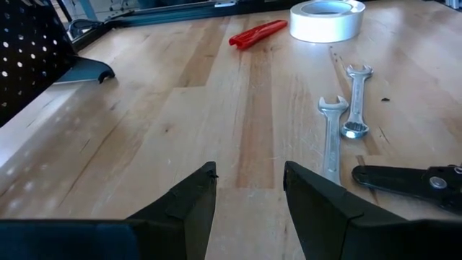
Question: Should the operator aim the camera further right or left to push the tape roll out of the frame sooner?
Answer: Left.

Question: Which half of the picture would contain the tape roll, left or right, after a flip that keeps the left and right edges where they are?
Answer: Right.

